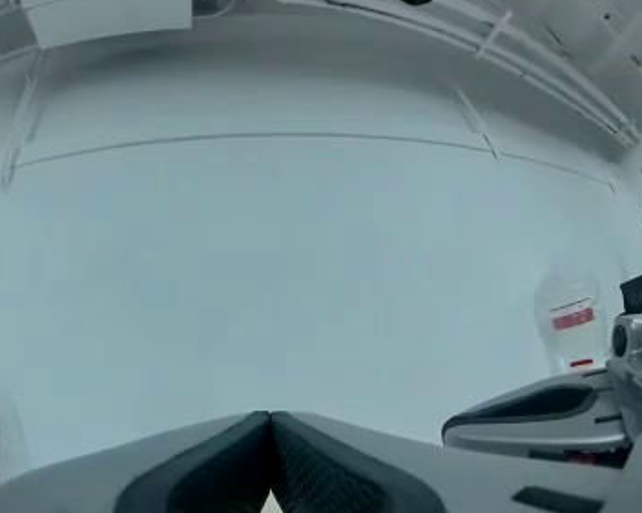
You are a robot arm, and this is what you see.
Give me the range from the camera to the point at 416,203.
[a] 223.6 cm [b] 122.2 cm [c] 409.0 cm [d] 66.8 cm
[b] 122.2 cm
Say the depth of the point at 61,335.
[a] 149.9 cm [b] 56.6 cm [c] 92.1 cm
[b] 56.6 cm
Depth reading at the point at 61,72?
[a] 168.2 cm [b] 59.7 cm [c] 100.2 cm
[c] 100.2 cm
